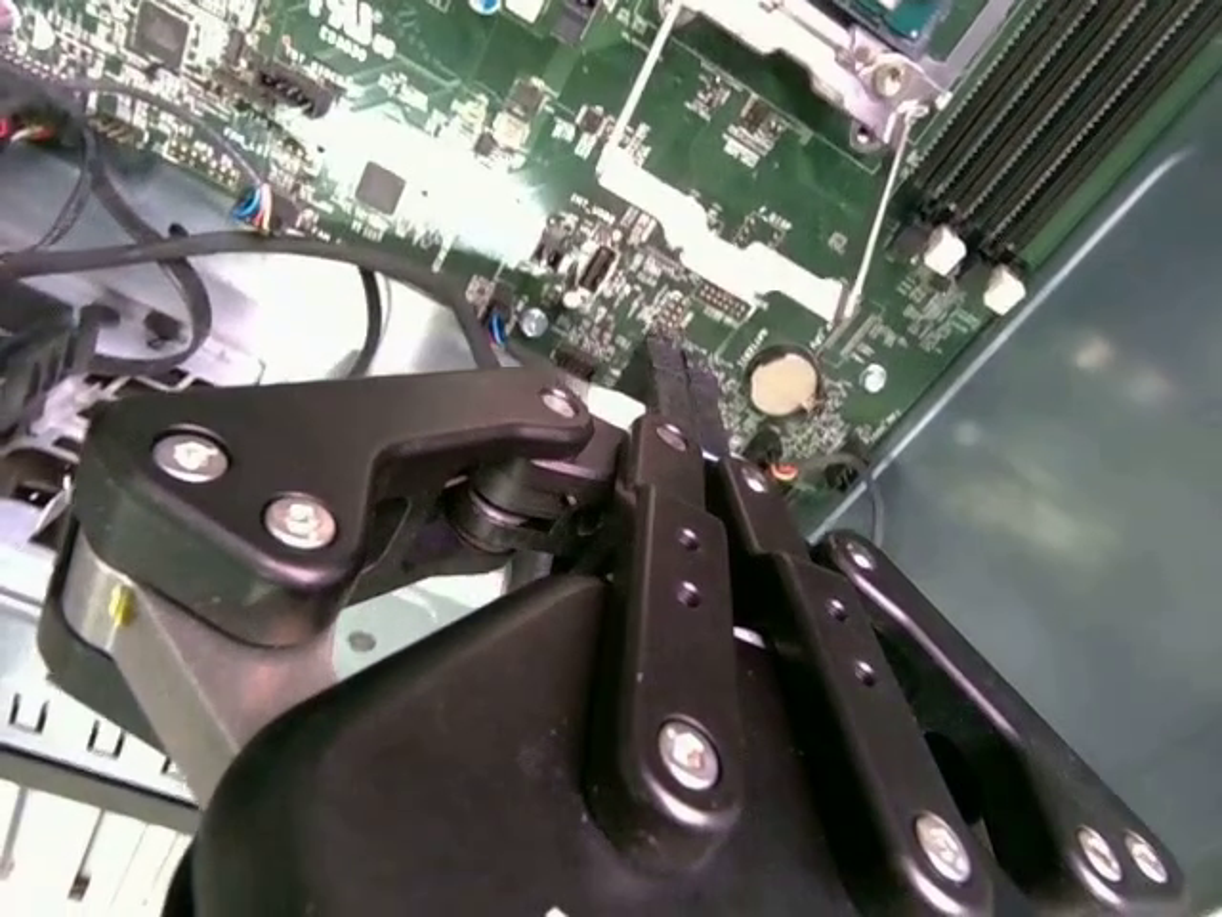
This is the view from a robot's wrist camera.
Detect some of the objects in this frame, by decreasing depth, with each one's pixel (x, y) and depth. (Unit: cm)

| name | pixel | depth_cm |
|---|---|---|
| black cable | [359, 367] | 23.0 |
| black cable | [865, 472] | 22.6 |
| black cable | [191, 289] | 19.8 |
| black cable | [377, 260] | 19.8 |
| green circuit board | [466, 144] | 19.0 |
| black cable | [77, 199] | 18.9 |
| black memory slot | [1070, 123] | 18.3 |
| black cable | [69, 94] | 18.3 |
| black memory slot | [995, 92] | 18.0 |
| black memory slot | [1182, 48] | 17.4 |
| black memory slot | [1100, 37] | 17.3 |

